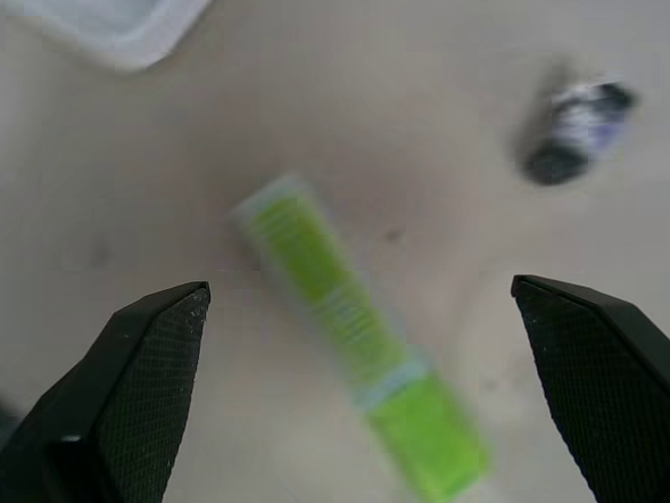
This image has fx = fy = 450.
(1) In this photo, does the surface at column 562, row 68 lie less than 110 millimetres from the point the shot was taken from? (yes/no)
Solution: No.
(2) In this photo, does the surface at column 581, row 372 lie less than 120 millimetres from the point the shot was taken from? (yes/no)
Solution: Yes.
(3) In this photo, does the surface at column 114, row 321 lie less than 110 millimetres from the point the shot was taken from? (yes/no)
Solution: Yes.
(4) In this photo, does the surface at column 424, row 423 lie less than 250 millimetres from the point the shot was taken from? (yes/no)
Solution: Yes.
